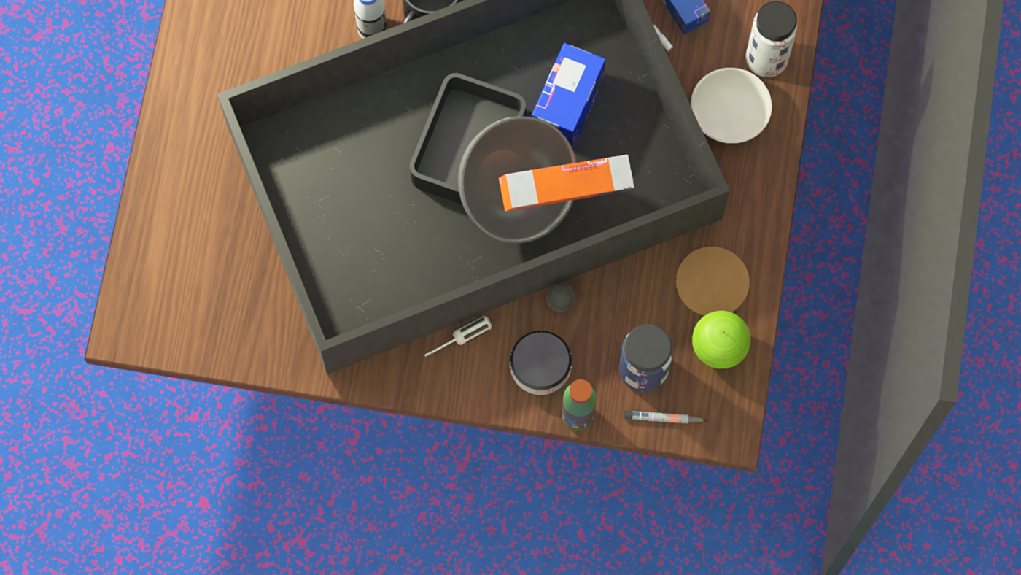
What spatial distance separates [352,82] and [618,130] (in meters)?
0.388

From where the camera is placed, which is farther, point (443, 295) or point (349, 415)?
point (349, 415)

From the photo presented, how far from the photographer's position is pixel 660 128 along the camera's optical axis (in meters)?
3.551

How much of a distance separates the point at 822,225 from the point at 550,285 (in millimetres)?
878

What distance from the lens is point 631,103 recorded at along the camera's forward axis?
140.23 inches

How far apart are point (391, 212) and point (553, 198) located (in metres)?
0.266

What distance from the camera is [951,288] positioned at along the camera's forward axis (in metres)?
2.950

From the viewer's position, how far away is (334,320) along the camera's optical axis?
3.467 metres

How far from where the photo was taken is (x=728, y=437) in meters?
3.420

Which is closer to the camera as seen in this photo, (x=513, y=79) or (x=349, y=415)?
(x=513, y=79)

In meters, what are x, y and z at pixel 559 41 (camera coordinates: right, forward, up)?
(0.071, 3.590, 0.355)

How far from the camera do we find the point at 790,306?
13.678 feet

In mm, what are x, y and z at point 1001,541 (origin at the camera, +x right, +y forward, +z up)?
(801, 4051, -414)

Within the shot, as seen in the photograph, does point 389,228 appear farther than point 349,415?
No

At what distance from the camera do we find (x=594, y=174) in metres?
3.397

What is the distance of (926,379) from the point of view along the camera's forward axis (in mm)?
3049

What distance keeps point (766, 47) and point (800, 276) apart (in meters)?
0.793
